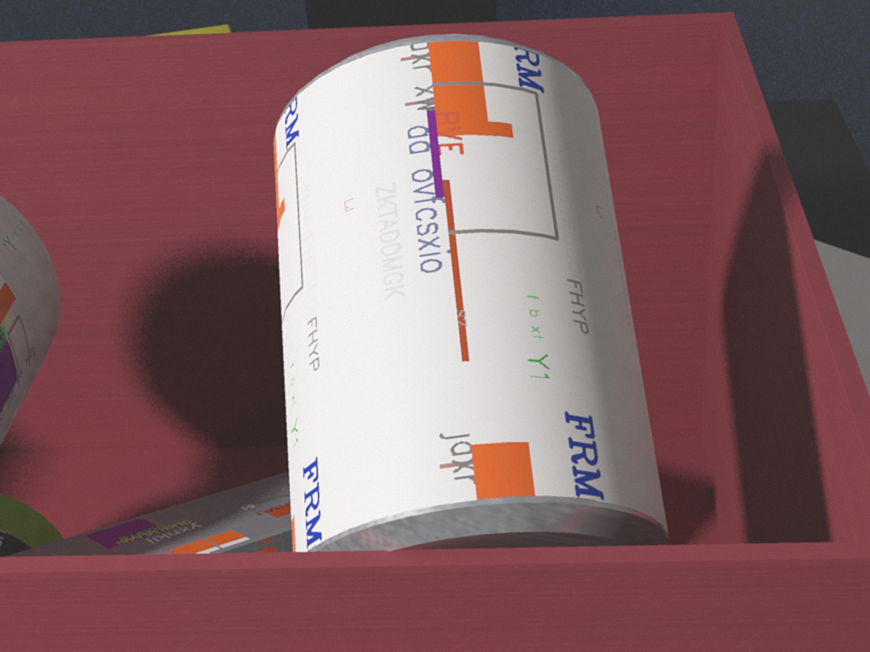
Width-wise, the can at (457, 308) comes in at 0.07 m.
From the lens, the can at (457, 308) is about 0.28 m away.
